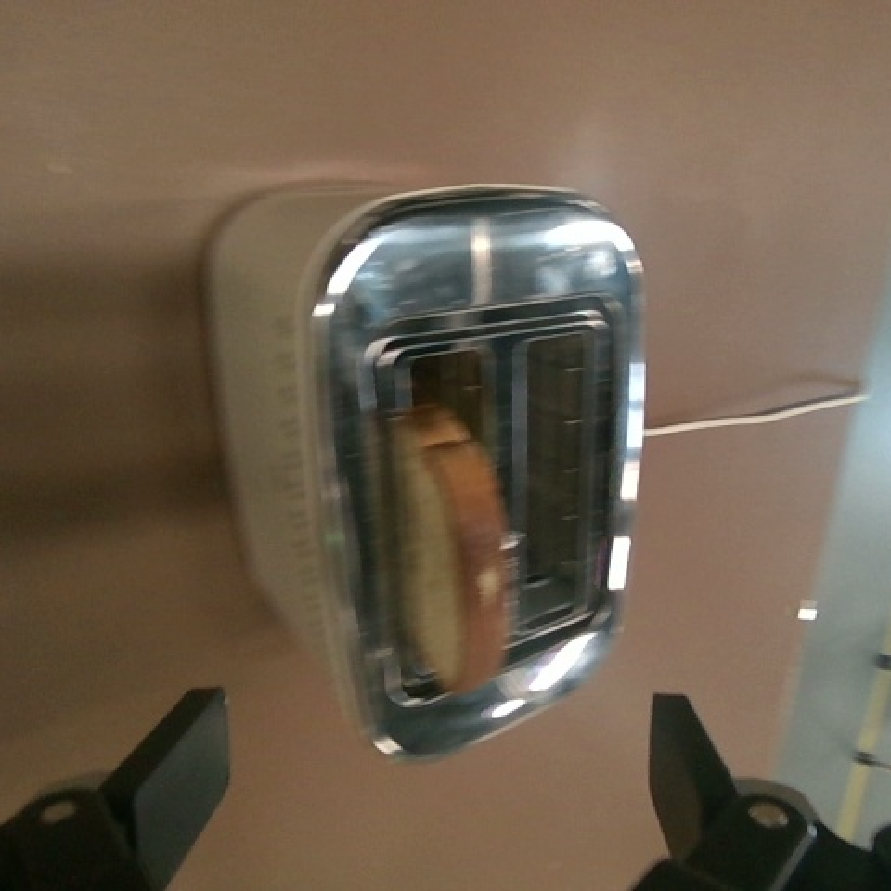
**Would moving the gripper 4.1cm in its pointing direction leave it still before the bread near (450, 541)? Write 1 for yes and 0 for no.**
1

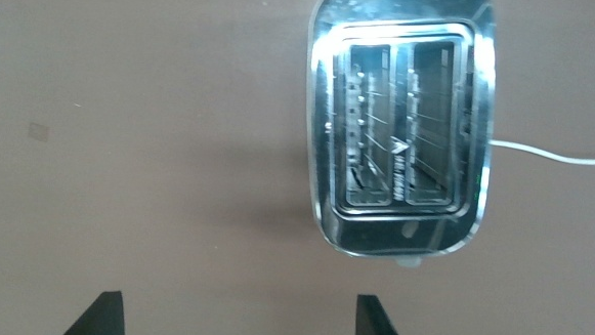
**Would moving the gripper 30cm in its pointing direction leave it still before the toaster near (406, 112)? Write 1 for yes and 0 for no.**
0

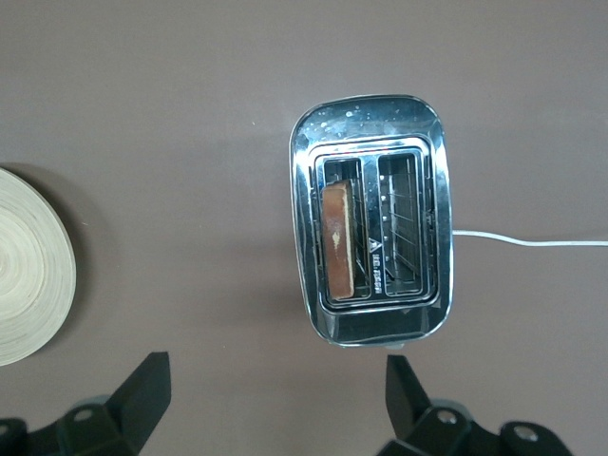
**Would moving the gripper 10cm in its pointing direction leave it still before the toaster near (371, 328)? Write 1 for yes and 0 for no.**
1

